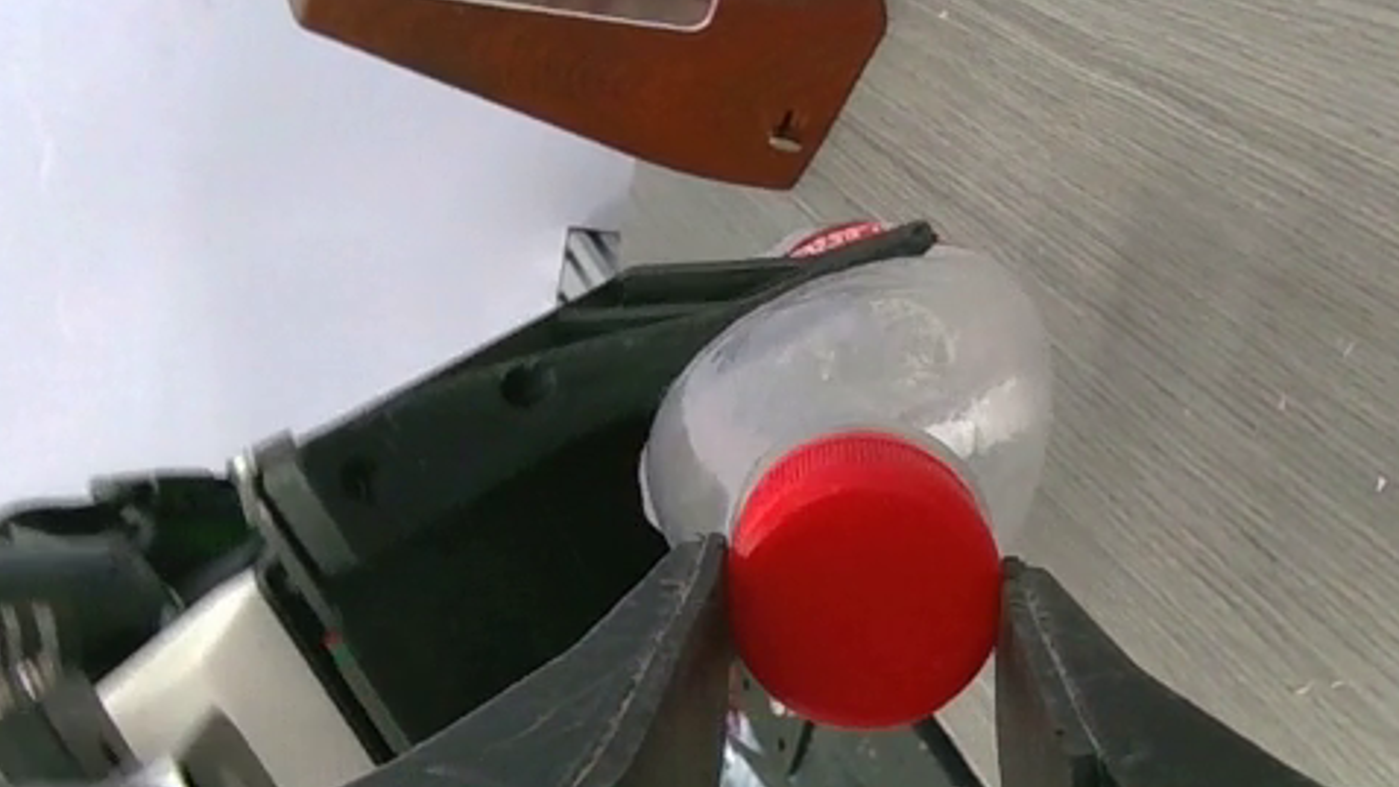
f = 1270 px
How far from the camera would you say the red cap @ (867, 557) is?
Roughly 133 mm.

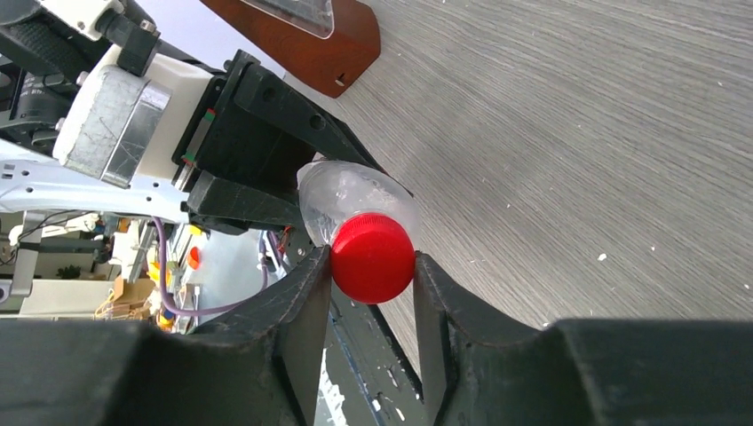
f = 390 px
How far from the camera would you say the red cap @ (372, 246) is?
Roughly 133 mm.

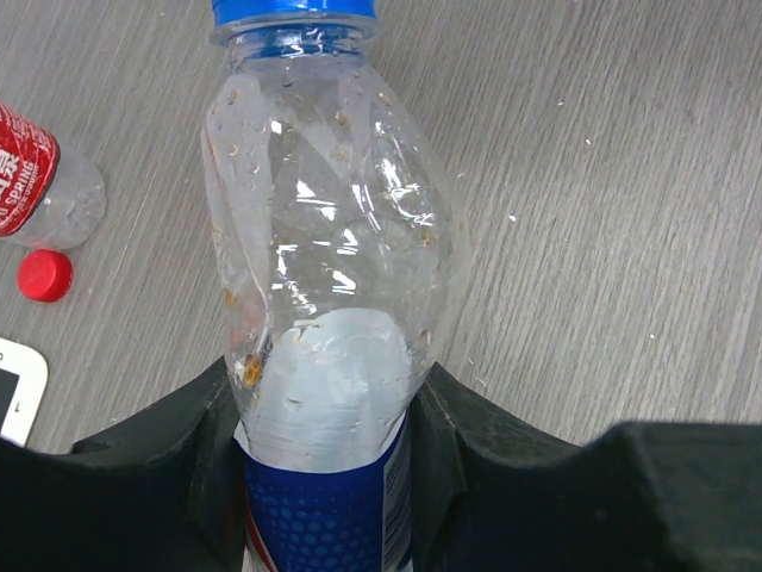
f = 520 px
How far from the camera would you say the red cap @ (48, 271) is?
Roughly 301 mm.

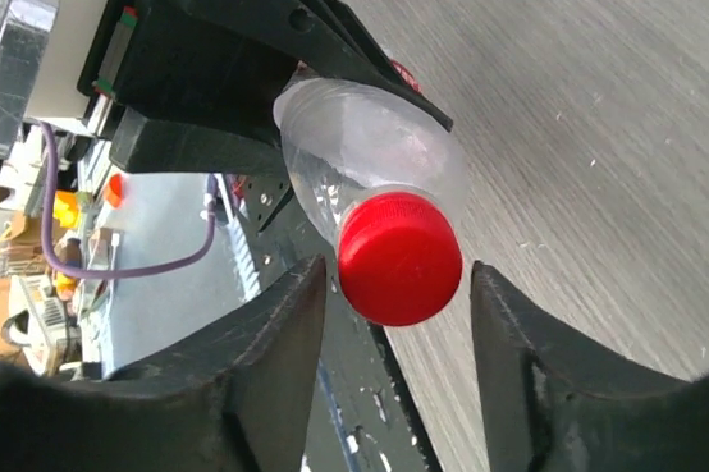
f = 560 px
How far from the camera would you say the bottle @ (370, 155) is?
Roughly 180 mm.

